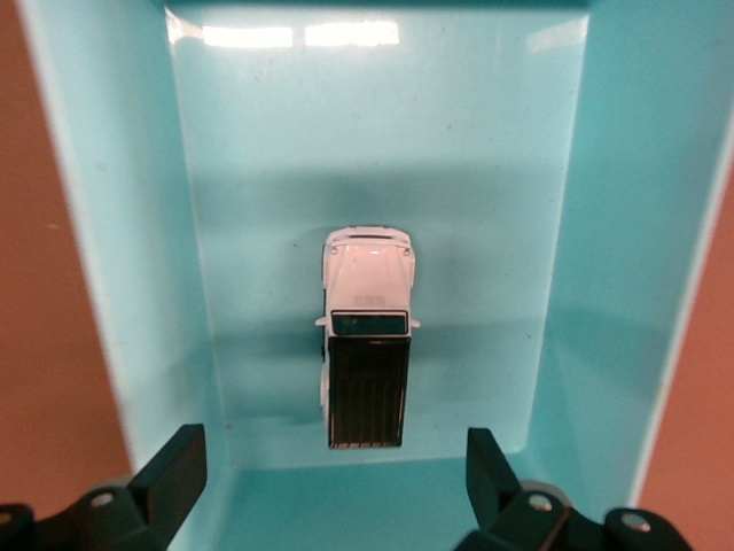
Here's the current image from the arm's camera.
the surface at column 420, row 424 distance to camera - 12.4 inches.
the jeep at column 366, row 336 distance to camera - 8.7 inches.
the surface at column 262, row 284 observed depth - 10.6 inches.
